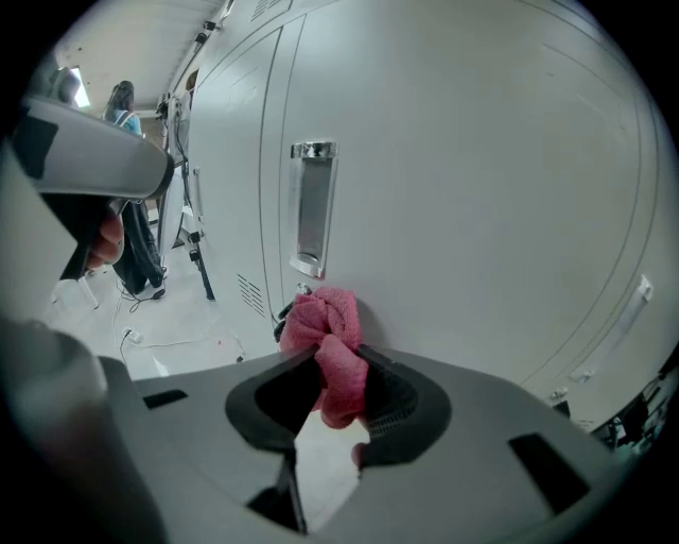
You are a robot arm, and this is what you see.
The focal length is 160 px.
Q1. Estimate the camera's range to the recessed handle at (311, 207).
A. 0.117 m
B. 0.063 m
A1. A

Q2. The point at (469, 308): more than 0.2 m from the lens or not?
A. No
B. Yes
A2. A

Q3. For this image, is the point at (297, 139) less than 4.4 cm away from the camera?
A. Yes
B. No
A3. B

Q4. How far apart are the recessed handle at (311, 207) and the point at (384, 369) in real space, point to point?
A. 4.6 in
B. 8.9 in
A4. A

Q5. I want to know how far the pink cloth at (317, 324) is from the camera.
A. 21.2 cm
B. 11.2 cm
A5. B

